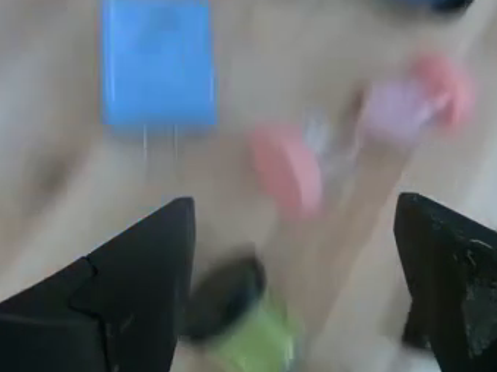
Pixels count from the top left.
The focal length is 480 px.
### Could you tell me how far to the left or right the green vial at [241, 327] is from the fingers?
0.017 meters left

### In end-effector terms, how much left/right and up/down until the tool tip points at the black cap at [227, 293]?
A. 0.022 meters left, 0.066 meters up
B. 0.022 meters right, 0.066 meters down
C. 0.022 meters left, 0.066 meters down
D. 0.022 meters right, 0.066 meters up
C. 0.022 meters left, 0.066 meters down

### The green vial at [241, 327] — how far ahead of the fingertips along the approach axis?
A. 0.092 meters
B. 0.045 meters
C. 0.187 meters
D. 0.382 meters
B. 0.045 meters

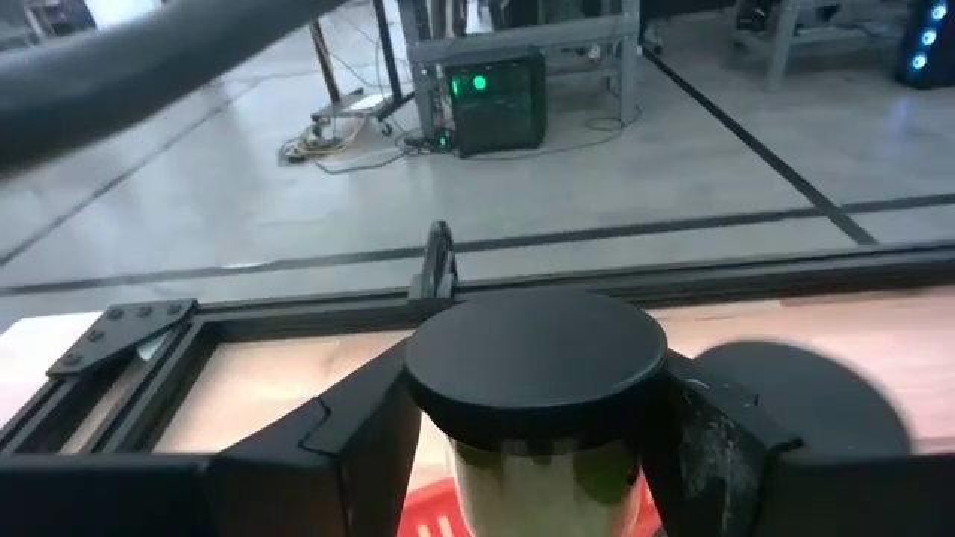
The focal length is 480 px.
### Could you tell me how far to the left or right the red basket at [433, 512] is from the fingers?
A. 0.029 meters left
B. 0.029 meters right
A. 0.029 meters left

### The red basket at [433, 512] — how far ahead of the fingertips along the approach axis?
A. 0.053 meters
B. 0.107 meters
A. 0.053 meters

